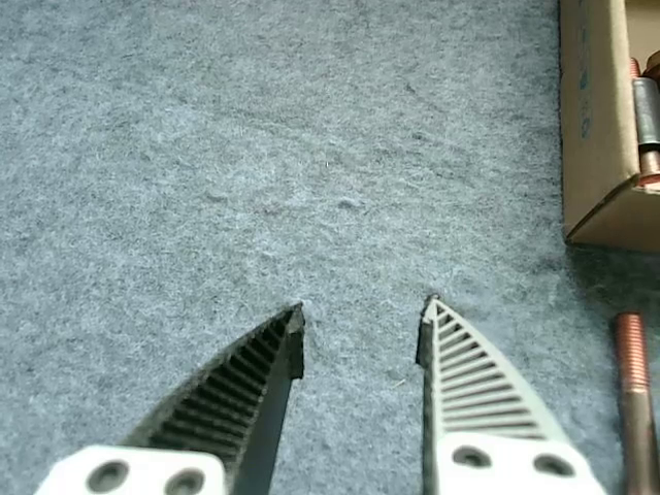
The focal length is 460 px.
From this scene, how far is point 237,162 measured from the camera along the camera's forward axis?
0.720 feet

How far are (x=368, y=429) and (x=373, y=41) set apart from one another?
18.7cm

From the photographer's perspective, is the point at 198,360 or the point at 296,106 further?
the point at 296,106

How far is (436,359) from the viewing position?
0.339 ft

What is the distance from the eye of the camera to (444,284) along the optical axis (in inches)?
7.45

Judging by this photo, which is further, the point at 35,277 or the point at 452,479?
the point at 35,277

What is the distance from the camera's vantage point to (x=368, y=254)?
197 mm

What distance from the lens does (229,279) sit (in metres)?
0.197

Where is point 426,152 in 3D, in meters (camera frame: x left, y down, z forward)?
(-0.044, -0.044, 0.214)

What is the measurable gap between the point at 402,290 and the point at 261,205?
7.3 cm

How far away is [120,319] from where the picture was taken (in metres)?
0.194

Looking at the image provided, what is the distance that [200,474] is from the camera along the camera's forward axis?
0.073 meters

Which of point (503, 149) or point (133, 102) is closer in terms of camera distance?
point (503, 149)

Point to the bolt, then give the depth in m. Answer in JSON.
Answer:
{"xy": [631, 392], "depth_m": 0.163}

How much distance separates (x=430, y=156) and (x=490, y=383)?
0.138m

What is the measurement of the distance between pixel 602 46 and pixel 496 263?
0.090 meters

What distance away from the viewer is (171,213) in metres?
0.212

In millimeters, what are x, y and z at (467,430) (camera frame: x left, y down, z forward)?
(-24, 32, 83)
